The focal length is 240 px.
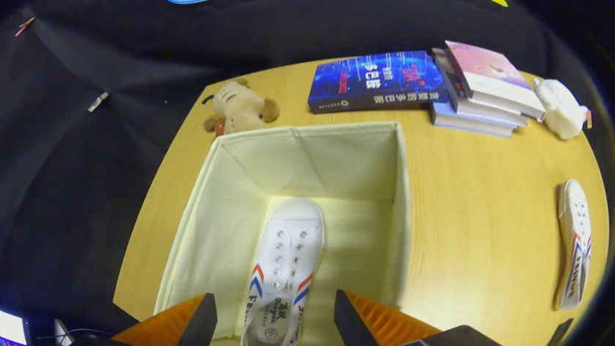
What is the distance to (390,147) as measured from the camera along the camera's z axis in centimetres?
21.7

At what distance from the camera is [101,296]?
515 millimetres

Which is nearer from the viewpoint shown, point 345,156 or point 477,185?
point 345,156

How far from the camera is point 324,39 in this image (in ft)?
2.01

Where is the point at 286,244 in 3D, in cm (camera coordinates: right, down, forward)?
(-2.7, 11.3, 31.5)

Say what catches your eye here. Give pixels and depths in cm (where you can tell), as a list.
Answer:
- brown plush toy (239, 109): 49.6 cm
- white canvas shoe (284, 273): 29.1 cm
- cream fabric storage box (240, 171): 30.1 cm
- blue book (375, 81): 42.0 cm
- white plush toy (562, 109)

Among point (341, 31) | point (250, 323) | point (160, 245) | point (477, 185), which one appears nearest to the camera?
point (250, 323)

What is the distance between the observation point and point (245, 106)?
50.1 centimetres

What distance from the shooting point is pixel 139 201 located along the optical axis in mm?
788

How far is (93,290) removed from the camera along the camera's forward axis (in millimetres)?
496

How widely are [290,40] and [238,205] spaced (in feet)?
2.02

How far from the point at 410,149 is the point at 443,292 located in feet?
0.86

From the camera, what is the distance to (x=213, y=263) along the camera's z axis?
0.754ft

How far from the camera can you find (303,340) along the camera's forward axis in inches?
9.40

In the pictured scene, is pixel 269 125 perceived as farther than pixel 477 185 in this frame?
Yes

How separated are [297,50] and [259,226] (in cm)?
62.1

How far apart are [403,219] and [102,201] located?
3.091ft

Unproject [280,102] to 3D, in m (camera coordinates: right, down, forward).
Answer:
(-0.059, -0.197, 0.556)
